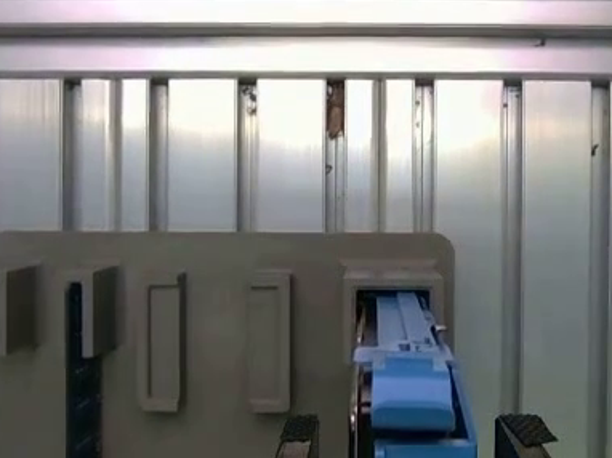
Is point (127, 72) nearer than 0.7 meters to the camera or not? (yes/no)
Yes

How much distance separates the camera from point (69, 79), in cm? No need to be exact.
30 centimeters

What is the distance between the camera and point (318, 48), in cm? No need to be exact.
28 centimeters

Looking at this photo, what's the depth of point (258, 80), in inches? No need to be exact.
11 inches

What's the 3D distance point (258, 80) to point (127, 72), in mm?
60 millimeters

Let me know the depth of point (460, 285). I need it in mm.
283 millimeters

